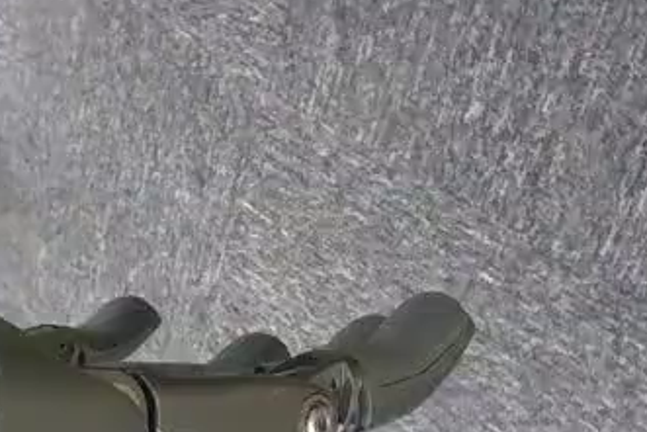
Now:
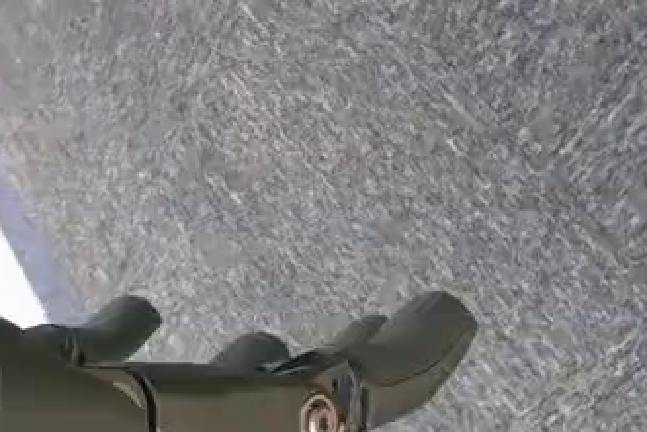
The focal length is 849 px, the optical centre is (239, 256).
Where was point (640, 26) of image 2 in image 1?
[640, 110]
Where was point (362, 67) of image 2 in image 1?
[374, 227]
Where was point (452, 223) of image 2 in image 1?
[511, 357]
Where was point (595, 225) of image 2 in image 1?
out of view
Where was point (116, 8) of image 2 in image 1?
[118, 239]
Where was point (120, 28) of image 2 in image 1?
[125, 256]
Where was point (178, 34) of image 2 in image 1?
[184, 246]
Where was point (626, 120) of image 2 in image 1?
out of view
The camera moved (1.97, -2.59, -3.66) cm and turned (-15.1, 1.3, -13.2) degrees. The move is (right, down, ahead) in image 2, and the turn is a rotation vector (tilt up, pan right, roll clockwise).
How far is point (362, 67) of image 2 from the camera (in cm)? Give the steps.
Same point in image 1: (374, 227)
Lens distortion: small
Without the rotation = (374, 227) rotated by (15.1, -1.3, 13.2) degrees = (389, 30)
Shift in y = 30 - 67 = -37 px
Pixels from centre = 30 - 256 = -226 px
Depth = (focal length * move down - pixels from centre * move ahead) / shift = (849 * (-2.59) - (-226) * (-3.66)) / (-37) = (-2198.91 - 827.16) / (-37) = -3026.07 / (-37) = 81.8 cm
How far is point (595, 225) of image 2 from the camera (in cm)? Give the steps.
Same point in image 1: out of view, so can't triangulate
Estimated depth ~ 67.3 cm
